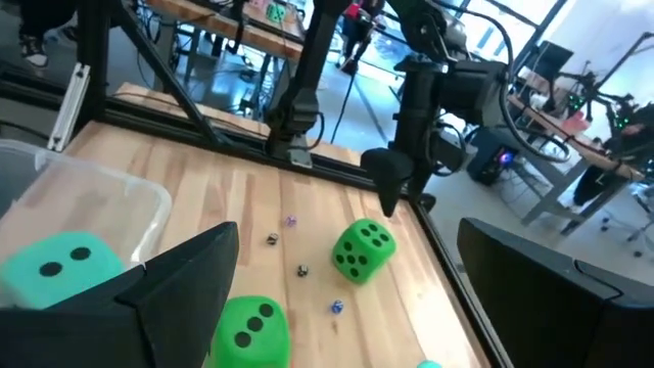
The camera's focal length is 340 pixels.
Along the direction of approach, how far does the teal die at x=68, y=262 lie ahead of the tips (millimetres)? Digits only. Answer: 177
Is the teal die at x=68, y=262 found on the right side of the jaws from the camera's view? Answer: No.
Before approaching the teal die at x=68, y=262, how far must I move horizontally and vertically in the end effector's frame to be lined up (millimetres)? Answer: 260 left and 130 down
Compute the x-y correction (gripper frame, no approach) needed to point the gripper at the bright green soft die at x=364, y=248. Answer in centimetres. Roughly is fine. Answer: 5 right and 23 down
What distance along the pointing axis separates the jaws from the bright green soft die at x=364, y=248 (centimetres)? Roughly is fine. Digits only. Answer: 37
